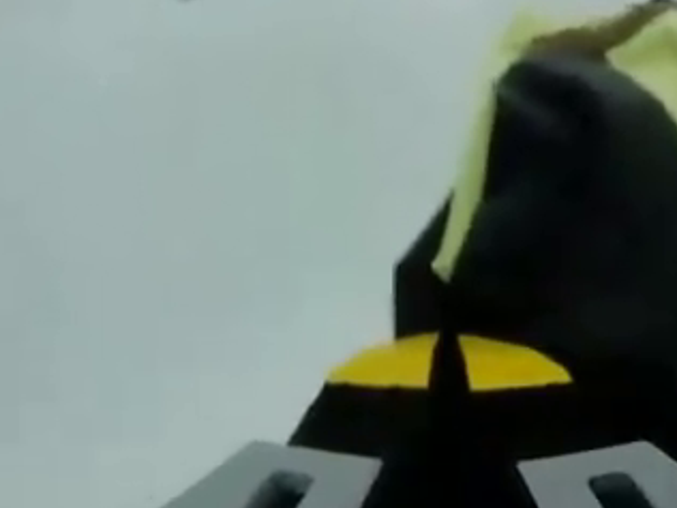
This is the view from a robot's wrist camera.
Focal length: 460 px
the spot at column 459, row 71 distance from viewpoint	20.7 cm
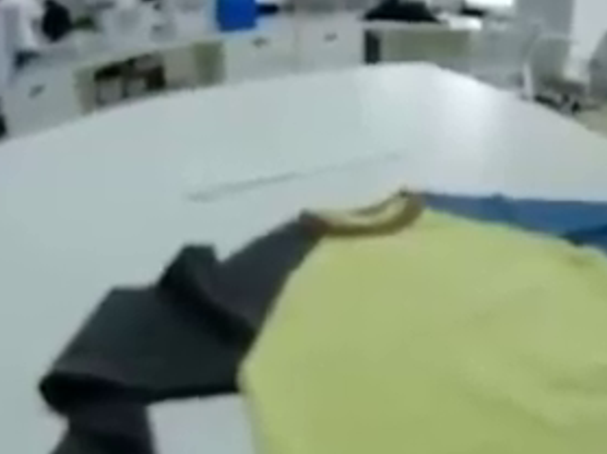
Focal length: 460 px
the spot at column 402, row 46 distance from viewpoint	257.7 cm
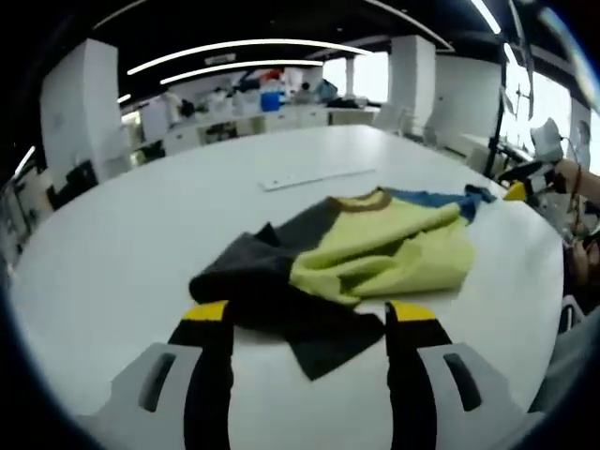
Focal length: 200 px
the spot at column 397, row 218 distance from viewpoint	30.1 cm
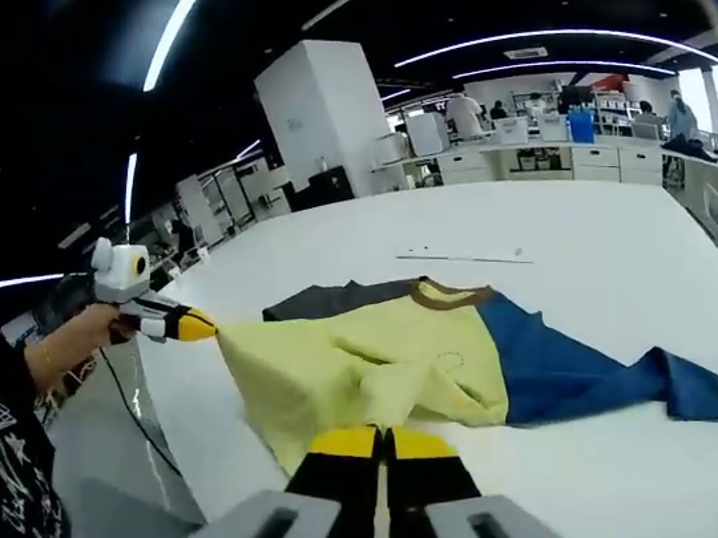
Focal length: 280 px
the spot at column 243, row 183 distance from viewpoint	656.4 cm
